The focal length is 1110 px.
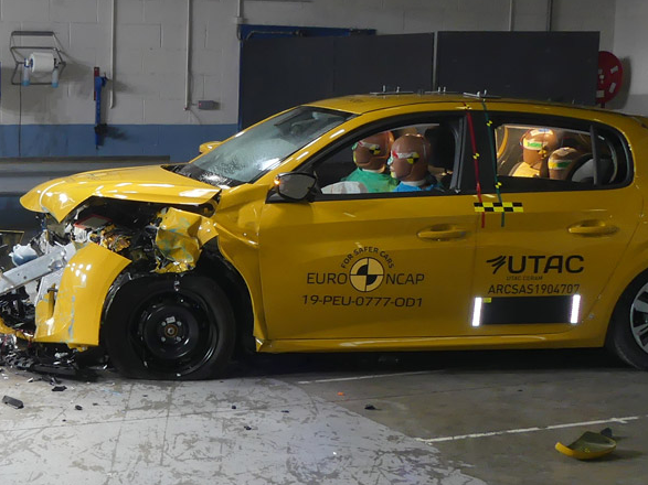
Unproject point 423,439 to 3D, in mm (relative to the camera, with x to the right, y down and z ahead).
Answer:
(503, 997, 5621)

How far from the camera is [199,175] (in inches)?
273

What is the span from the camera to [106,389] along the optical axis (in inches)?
244

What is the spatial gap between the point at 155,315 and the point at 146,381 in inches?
15.4

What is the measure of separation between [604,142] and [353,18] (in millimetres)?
8342

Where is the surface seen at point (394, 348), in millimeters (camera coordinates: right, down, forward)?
(419, 631, 6576)

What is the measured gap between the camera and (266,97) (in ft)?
46.5

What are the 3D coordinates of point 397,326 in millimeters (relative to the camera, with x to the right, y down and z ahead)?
(436, 498, 6538)

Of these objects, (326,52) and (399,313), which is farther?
(326,52)

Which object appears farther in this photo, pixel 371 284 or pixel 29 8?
pixel 29 8

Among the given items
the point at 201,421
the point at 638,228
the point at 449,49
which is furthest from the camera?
the point at 449,49

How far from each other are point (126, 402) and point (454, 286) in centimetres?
200

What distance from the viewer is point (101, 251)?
6212 millimetres

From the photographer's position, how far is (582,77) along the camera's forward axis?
1248 cm

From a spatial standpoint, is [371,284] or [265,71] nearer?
[371,284]

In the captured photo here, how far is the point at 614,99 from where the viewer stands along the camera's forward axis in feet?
53.8

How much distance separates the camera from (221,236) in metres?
6.23

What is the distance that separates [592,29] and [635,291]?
33.5 feet

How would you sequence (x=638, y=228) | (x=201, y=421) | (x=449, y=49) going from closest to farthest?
(x=201, y=421) → (x=638, y=228) → (x=449, y=49)

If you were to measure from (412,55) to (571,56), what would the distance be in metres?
1.83

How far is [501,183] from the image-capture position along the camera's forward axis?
21.7 feet

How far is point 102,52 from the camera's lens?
1348cm

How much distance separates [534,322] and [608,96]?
10.2 m
